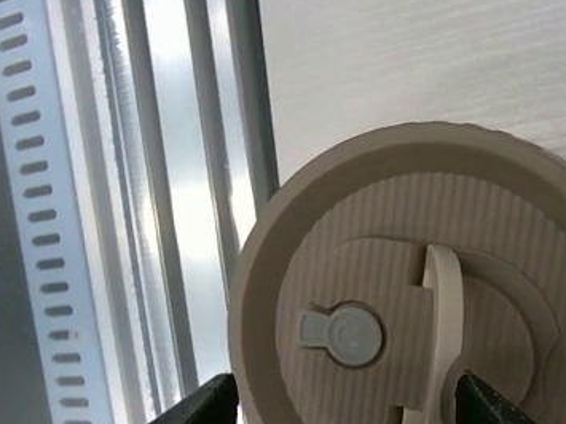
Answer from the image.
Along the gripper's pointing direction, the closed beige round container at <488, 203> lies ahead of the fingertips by 37 millimeters.
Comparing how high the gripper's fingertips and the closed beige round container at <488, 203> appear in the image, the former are lower.
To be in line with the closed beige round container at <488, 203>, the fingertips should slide 36 millimeters to the right.
